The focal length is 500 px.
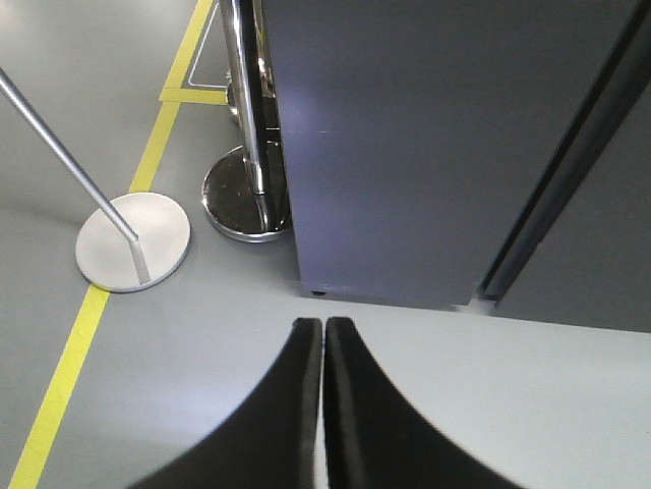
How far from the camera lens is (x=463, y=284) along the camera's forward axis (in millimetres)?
1017

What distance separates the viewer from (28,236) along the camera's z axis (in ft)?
4.252

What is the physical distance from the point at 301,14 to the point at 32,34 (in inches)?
62.23

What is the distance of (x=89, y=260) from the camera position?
121.5 centimetres

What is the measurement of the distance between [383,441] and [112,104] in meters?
1.643

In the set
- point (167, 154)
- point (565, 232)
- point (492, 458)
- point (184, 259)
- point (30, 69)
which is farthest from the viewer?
point (30, 69)

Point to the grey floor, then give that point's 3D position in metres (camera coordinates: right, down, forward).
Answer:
[509, 409], at (0.371, 0.365, 1.025)

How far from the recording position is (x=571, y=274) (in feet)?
3.040

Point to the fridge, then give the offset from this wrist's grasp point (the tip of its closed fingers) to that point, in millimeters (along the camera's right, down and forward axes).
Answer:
(407, 143), offset (112, -147, 567)

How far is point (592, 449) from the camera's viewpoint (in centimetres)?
98.1

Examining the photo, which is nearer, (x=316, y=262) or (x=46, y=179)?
(x=316, y=262)

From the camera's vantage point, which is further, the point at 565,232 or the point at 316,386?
the point at 565,232

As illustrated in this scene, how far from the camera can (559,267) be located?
91.0cm

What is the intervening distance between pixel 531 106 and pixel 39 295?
1.146 metres

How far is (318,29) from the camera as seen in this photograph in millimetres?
554

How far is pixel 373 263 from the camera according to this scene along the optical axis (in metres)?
0.989

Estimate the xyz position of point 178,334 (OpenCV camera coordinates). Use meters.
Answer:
(-0.332, 0.240, 1.138)

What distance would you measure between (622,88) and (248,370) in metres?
0.855

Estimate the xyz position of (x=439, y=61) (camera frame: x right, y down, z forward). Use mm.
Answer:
(129, -189, 572)
